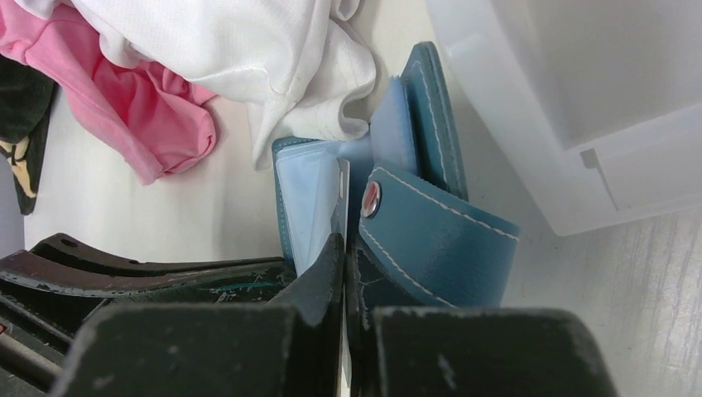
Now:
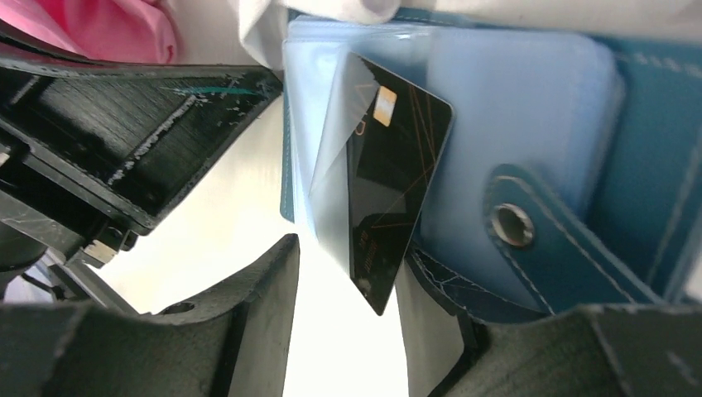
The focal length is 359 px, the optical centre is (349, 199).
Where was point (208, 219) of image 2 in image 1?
hidden
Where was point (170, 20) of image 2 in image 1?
[212, 115]
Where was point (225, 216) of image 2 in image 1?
hidden
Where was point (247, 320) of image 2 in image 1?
on the gripper
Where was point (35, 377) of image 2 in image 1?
on the gripper
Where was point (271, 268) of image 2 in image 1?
on the gripper
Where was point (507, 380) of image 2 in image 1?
on the gripper
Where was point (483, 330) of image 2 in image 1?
on the gripper
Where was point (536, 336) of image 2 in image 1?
on the gripper
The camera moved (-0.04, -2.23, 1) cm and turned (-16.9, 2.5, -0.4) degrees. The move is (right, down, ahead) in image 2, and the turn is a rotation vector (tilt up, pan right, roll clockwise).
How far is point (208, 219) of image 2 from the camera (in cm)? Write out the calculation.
Match in image 1: hidden, so can't triangulate
Depth: about 23.7 cm
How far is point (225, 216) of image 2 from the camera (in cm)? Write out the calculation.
Match in image 1: hidden, so can't triangulate
Depth: about 22.5 cm
